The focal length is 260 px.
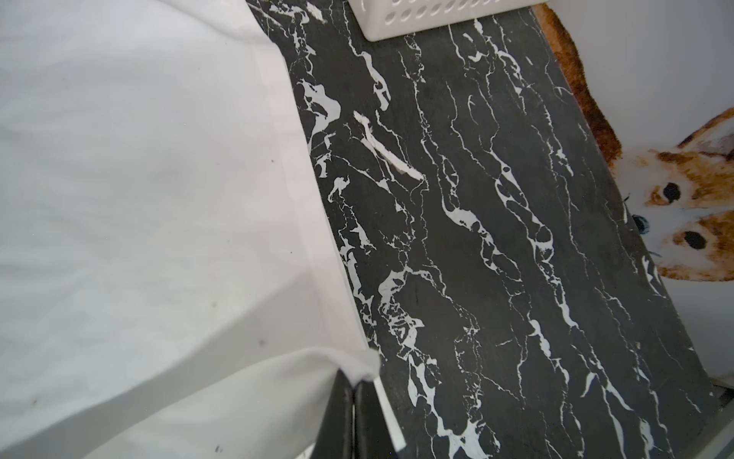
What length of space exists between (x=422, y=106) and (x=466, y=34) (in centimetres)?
9.5

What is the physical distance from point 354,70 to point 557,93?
0.211 m

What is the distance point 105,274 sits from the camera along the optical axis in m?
0.142

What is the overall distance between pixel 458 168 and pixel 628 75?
22.1 cm

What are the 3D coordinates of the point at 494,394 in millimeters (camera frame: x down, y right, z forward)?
(111, 102, 189)

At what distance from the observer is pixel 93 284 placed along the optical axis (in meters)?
0.139

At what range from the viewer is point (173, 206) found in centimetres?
15.9

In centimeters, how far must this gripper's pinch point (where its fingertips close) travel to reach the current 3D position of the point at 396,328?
9.2

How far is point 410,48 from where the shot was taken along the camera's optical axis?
0.230 m

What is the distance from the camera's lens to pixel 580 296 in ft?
0.726

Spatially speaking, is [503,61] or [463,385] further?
[503,61]

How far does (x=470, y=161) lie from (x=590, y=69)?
21.1 cm

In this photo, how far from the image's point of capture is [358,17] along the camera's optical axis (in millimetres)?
214

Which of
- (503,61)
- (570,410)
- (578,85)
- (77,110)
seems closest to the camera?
(77,110)

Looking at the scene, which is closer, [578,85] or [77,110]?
[77,110]

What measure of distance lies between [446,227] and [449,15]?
17.9 cm

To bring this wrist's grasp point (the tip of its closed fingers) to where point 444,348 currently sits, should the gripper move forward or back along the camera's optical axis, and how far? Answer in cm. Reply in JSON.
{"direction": "forward", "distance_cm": 9.1}

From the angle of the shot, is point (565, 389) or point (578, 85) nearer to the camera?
point (565, 389)

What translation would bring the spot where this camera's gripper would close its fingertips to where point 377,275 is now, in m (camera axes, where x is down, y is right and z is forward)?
(-0.022, 0.015, 0.090)

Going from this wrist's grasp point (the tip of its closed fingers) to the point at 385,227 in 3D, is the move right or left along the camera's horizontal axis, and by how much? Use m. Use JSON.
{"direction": "right", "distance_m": 0.022}

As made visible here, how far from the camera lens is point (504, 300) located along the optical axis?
0.204 meters

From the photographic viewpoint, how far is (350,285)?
18.0cm

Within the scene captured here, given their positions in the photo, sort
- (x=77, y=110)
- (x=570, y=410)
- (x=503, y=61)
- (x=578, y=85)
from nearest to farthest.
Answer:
(x=77, y=110)
(x=570, y=410)
(x=503, y=61)
(x=578, y=85)

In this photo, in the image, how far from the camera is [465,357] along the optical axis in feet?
0.619

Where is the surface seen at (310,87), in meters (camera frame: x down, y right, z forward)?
(-0.106, -0.035, 0.201)

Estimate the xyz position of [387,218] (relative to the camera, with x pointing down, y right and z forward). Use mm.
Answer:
(-10, 24, 195)

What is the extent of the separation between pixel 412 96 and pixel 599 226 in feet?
0.683
